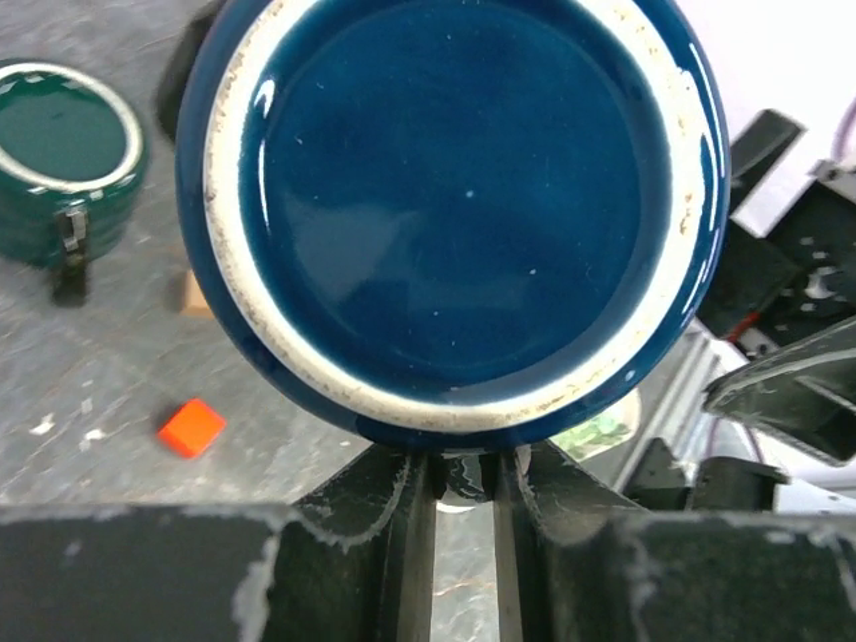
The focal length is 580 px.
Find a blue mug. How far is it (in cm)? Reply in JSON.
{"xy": [452, 154], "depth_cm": 8.5}
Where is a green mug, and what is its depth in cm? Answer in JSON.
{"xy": [47, 130], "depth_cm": 28.1}
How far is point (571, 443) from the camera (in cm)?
56.8
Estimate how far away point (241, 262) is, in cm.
8.3
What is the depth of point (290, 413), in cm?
40.7
